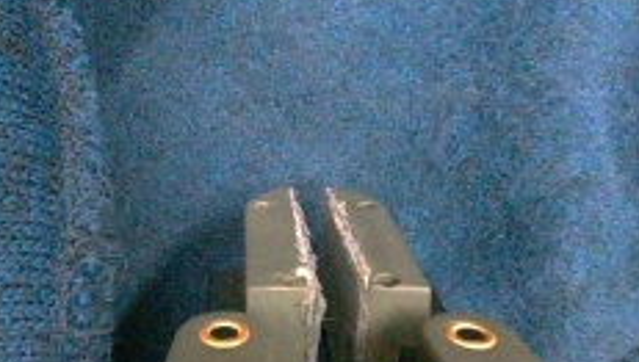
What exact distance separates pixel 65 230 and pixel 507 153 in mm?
87

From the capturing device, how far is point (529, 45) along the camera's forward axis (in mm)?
126

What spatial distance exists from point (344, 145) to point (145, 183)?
0.042m

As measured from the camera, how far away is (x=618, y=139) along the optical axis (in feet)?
0.431

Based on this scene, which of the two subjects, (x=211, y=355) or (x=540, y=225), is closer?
(x=211, y=355)

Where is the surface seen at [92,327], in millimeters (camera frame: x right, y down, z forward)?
(-39, 25, 98)

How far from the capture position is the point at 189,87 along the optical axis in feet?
0.399

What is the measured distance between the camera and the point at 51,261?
9.7 centimetres

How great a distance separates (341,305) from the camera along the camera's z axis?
89 millimetres

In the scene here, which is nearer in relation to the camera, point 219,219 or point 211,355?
point 211,355

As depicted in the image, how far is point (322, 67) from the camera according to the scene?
4.92 inches

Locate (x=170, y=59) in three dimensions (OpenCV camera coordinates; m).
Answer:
(-0.031, -0.025, 0.122)

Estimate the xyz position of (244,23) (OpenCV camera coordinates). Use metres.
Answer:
(-0.015, -0.032, 0.122)

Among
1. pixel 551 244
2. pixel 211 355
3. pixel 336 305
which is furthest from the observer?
pixel 551 244

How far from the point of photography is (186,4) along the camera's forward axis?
123mm

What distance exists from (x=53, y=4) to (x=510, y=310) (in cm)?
10.9

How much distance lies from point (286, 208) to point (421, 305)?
0.031 metres

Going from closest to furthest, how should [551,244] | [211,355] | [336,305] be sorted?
[211,355] < [336,305] < [551,244]

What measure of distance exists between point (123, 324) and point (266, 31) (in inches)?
2.63

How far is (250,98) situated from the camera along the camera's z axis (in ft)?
0.403

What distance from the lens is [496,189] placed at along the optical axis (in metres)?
0.127

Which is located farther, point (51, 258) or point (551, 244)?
point (551, 244)

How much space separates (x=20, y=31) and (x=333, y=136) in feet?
0.208
